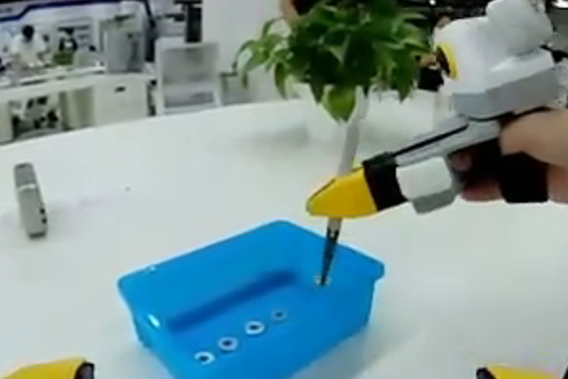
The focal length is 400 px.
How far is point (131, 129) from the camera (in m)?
1.01
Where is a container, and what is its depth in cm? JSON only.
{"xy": [236, 316], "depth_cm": 31.1}
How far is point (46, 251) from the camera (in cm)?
39.9
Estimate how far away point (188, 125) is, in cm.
105.2
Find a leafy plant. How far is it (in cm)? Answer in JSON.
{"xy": [364, 43], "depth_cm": 71.9}
